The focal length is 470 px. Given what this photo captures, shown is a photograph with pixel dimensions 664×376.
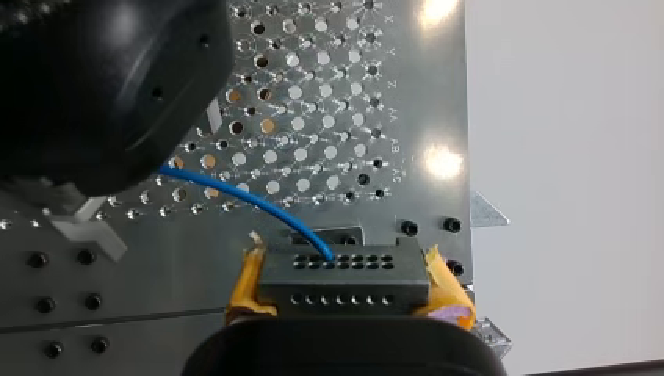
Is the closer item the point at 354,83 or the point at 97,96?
the point at 97,96

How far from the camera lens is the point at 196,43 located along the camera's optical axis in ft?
0.349

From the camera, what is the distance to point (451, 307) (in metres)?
0.109

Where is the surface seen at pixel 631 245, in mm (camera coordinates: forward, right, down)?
(356, 224, 33)

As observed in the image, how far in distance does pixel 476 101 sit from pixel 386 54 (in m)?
0.074

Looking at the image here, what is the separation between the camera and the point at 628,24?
32.5cm

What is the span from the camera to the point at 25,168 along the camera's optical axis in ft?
0.328

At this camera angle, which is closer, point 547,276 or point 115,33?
point 115,33

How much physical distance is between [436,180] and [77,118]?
25.2cm

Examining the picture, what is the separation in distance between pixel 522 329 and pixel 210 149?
0.262 meters

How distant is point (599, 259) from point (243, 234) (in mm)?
263

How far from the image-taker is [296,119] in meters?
0.305

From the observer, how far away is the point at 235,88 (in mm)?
299

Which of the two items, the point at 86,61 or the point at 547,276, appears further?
the point at 547,276

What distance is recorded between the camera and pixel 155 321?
1.033 feet

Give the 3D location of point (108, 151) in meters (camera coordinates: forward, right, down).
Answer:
(0.099, -0.047, -0.011)

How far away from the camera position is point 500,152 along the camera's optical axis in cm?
33.3
